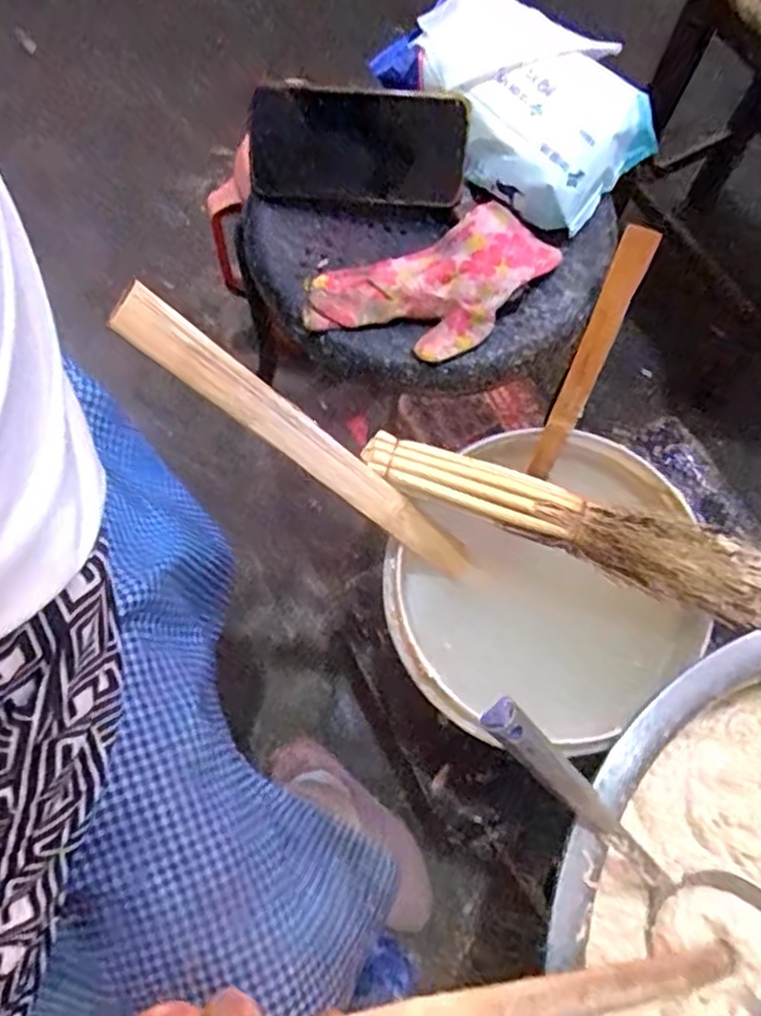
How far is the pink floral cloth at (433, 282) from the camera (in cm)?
50.7
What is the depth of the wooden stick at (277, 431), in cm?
48.0
